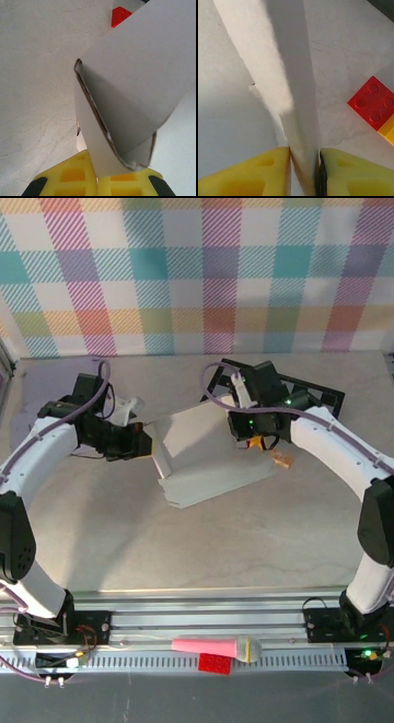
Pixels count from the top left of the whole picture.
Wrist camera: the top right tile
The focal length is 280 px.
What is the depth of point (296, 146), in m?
0.08
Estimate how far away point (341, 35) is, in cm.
25.7
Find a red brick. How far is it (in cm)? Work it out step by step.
Location: (376, 102)
Edges: (362, 116), (388, 88)
Apparent size = sqrt((388 - 362)^2 + (116 - 88)^2) = 38 px
Actual size ≈ 3.1 cm
Distance = focal length * actual size / apparent size = 280 * 3.1 / 38 = 22.8 cm
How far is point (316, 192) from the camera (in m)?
0.09
